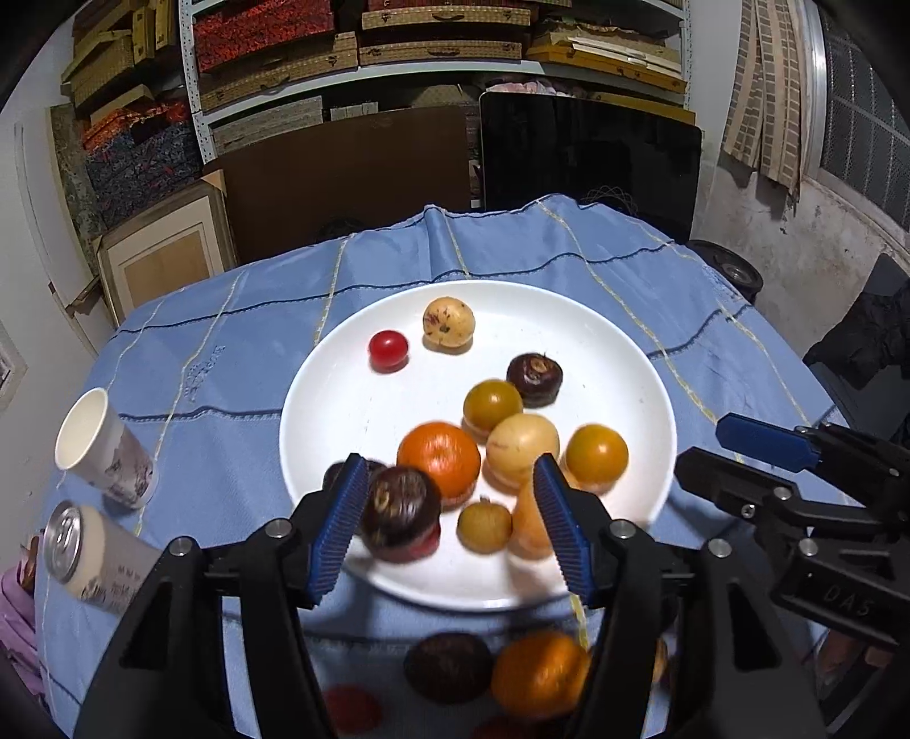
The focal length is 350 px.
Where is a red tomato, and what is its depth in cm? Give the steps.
Position in the image: (387, 350)
Edges: (368, 351), (408, 351)
Apparent span = 408 - 368 = 40 px
Real span ≈ 3.0 cm
Distance = focal length * real span / apparent span = 350 * 3.0 / 40 = 26.2 cm
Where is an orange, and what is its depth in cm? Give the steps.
Position in the image: (443, 450)
Edges: (413, 429), (473, 488)
Apparent span = sqrt((473 - 413)^2 + (488 - 429)^2) = 84 px
Real span ≈ 4.4 cm
Distance = focal length * real span / apparent span = 350 * 4.4 / 84 = 18.3 cm
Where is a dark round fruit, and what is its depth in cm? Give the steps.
Position in the image: (535, 376)
Edges: (521, 354), (553, 401)
Apparent span = sqrt((553 - 521)^2 + (401 - 354)^2) = 57 px
Real span ≈ 3.9 cm
Distance = focal length * real span / apparent span = 350 * 3.9 / 57 = 23.9 cm
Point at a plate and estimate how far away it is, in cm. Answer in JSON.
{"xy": [342, 409], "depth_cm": 24.0}
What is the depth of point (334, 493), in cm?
9.2
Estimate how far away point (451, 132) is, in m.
0.937
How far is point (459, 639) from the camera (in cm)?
13.0
